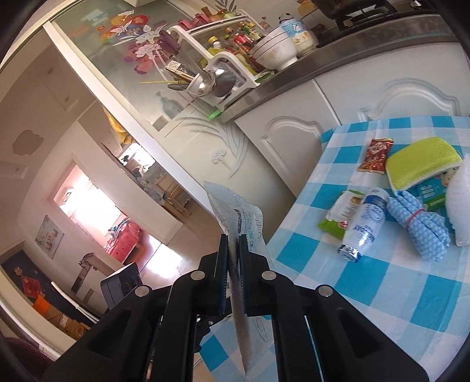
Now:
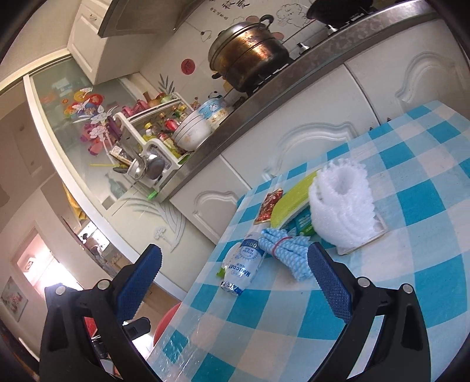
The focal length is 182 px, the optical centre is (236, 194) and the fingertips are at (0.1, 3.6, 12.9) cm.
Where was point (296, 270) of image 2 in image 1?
[430, 251]
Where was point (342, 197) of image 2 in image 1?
out of view
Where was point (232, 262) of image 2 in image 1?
[357, 221]
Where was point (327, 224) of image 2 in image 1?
[469, 215]
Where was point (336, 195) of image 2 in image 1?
out of view
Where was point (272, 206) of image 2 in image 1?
[384, 157]
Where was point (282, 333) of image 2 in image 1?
[396, 315]
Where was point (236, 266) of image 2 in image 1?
[364, 229]
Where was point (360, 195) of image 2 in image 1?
out of view
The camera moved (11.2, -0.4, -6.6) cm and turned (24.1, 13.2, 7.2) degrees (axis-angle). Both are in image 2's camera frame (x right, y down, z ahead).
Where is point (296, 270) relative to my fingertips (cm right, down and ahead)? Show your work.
Same point in image 1: (430, 251)
Lens distortion: too large to triangulate
Depth by eye ≈ 17.7 cm
Right of the camera ≈ 6.5 cm
Down from the camera ≈ 8.2 cm
From the fingertips = (right, down, depth) - fingertips = (6.5, 8.2, 17.7) - (0.1, 3.6, 12.9) = (6.4, 4.6, 4.8) cm
Would the fingertips close on that exact spot? no
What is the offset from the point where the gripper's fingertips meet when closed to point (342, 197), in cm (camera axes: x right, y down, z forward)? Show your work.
Same point in image 1: out of view, so can't triangulate
Depth by eye ≈ 13.7 cm
Right of the camera ≈ 9.2 cm
Down from the camera ≈ 0.2 cm
From the fingertips = (right, down, depth) - fingertips = (9.2, 0.2, 13.7) - (0.1, 3.6, 12.9) = (9.1, -3.4, 0.8) cm
Would the fingertips close on that exact spot? no
